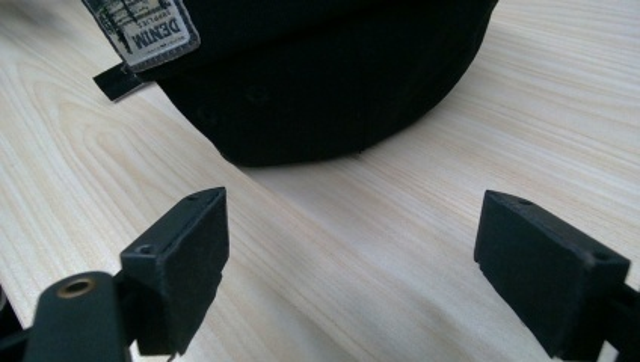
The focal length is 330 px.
What's the z-distance of pixel (121,130) from the camera in cm? Write numbers in words.

twenty centimetres

What's the z-distance of the black cap near (332,77) from the camera in cm? Write numbers in words.

twelve centimetres

What's the z-distance of pixel (227,109) from the camera in cm? Write numbers in words.

twelve centimetres

What's the z-distance of pixel (601,189) from the camera in cm? Write numbers in words.

fourteen centimetres

What's the z-distance of pixel (613,201) from the camera in cm? Write numbers in words.

fourteen centimetres

What's the z-distance of pixel (91,27) from the camera in cm? Write numbers in words.

twenty-nine centimetres

